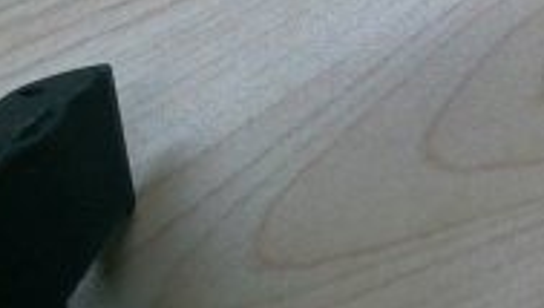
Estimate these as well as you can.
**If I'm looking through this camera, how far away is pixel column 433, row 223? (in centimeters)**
Roughly 9.7 centimeters from the viewpoint.

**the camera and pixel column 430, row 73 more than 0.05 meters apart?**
Yes.

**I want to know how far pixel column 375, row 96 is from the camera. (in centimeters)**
I'd say 10.6 centimeters.

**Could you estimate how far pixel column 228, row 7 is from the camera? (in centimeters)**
Depth: 11.5 centimeters.

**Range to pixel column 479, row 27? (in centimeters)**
That's 10.7 centimeters.

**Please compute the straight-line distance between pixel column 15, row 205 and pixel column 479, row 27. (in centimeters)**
About 7.8 centimeters.

